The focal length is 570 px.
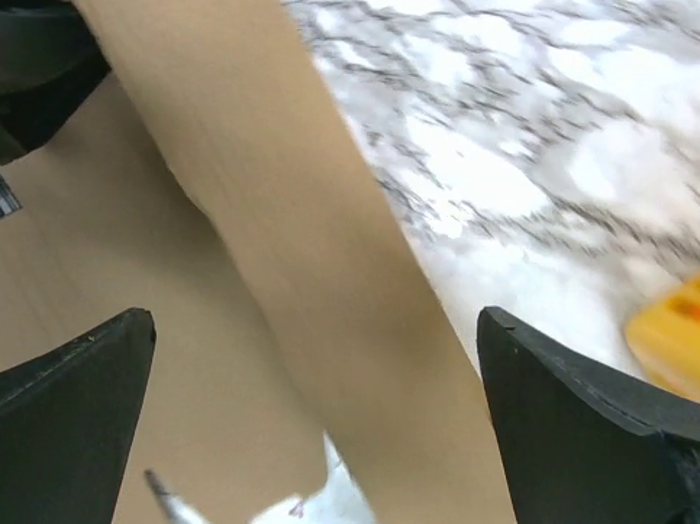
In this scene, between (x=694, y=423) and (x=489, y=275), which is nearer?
(x=694, y=423)

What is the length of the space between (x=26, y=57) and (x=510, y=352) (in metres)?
0.14

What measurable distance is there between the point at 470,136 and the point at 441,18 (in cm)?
5.4

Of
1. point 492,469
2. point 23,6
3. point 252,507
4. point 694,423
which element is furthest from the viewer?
point 252,507

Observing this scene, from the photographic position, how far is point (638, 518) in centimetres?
7.2

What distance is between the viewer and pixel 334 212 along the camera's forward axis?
0.17 meters

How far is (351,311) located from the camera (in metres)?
0.17

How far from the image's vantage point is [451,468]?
180 millimetres

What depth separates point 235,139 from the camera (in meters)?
0.16

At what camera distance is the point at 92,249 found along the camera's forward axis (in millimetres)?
251

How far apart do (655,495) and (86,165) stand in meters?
0.25

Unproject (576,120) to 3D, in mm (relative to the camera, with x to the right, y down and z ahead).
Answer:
(103, -65, 260)

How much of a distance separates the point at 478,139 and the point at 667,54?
0.308ft

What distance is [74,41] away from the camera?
0.16m

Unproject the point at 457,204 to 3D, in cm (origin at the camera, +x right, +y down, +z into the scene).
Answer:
(4.9, -2.6, 26.3)

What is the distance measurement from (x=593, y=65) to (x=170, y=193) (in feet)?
0.66

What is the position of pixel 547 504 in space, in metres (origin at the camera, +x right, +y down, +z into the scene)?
(0.035, 0.043, 0.103)

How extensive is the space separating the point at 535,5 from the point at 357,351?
7.18 inches

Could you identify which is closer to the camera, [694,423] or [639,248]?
[694,423]

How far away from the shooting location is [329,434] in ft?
0.58

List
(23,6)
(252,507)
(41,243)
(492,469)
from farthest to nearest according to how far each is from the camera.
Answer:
1. (252,507)
2. (41,243)
3. (492,469)
4. (23,6)

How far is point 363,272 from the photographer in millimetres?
169

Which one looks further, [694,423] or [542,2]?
[542,2]
